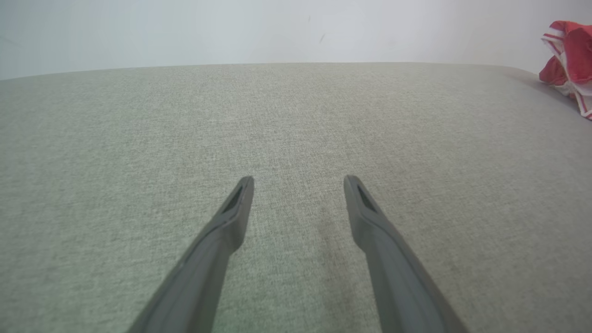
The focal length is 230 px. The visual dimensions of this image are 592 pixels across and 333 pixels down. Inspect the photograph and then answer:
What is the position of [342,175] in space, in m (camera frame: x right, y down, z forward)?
(0.031, -0.001, 0.152)

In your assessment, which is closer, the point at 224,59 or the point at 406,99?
the point at 406,99

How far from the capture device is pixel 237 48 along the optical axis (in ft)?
1.520

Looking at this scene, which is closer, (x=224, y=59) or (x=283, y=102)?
(x=283, y=102)

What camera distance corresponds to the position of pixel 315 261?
0.373 feet

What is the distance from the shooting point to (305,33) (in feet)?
1.573

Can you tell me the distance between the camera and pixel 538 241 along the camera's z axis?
0.134 m

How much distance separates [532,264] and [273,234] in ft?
0.506

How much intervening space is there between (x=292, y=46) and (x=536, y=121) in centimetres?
44.2

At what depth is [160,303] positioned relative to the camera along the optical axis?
5.5 cm

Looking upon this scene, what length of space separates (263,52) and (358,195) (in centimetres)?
49.2

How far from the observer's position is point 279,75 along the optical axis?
271 mm

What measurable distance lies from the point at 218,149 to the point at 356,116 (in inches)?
4.96

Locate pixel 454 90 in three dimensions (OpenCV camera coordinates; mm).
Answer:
(200, -111, 275)

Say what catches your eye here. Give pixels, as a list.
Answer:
- garment (571, 56)

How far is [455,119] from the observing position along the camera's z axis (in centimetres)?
22.0

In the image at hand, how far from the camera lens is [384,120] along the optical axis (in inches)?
8.04

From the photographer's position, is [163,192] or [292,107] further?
[292,107]
